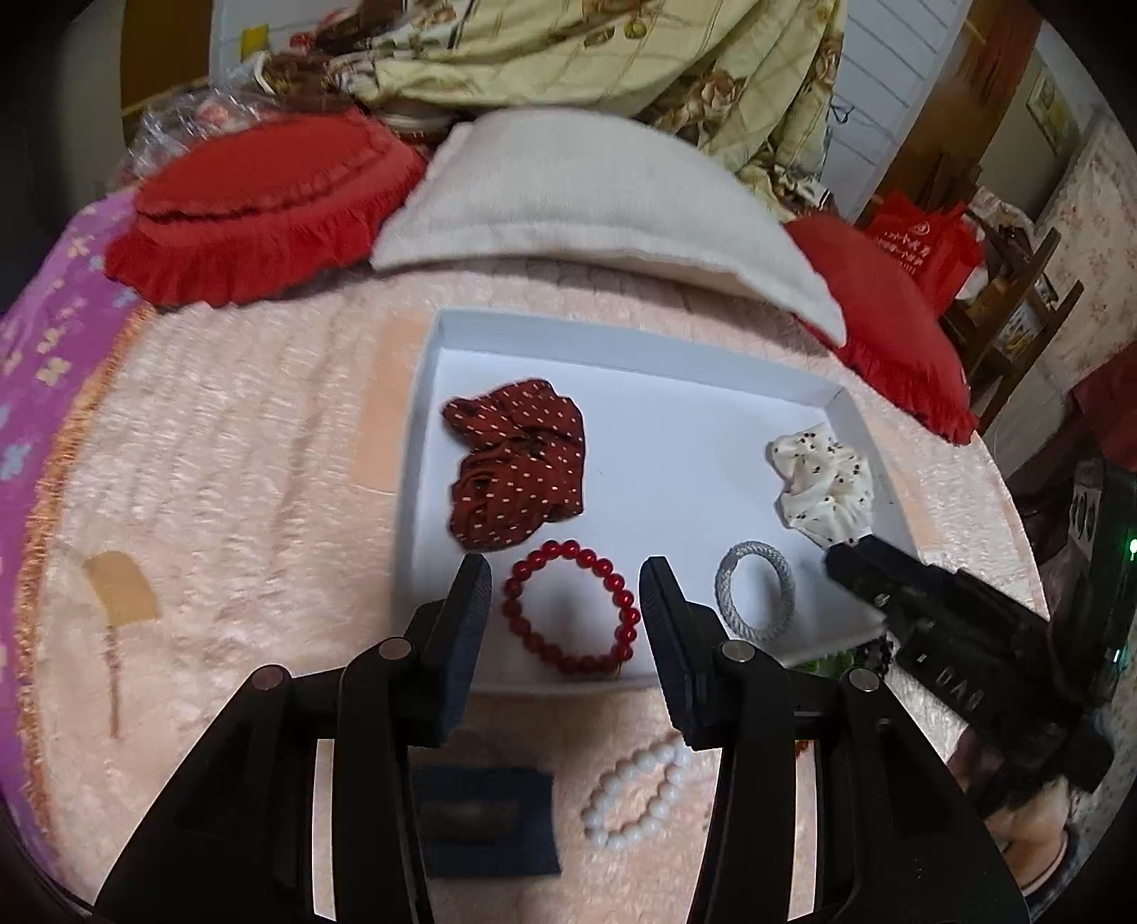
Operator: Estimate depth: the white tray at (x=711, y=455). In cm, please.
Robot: 27.7 cm
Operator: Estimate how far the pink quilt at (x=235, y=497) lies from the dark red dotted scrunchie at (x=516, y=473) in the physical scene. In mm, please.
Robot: 152 mm
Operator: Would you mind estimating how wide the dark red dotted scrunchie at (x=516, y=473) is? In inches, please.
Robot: 2.6 in
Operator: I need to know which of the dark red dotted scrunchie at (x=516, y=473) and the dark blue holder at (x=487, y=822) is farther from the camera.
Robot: the dark red dotted scrunchie
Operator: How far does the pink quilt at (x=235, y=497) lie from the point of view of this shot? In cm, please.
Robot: 18.4 cm
